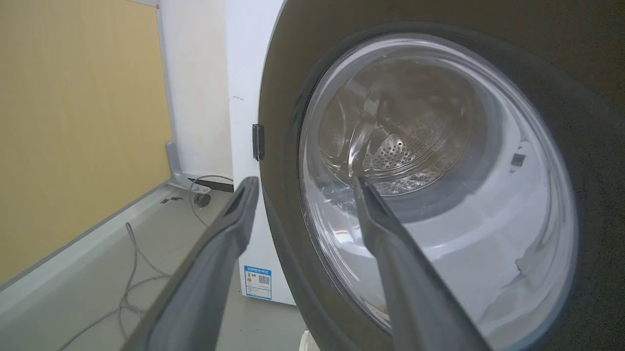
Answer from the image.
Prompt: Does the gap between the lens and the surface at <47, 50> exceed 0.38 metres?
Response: Yes.

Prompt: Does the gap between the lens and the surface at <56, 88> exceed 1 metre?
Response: No.

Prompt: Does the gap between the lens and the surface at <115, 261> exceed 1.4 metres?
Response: No.

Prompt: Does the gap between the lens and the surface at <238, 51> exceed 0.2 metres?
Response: Yes.

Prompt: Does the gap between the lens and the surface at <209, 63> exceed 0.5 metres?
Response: Yes.

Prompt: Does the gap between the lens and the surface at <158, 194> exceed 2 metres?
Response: No.

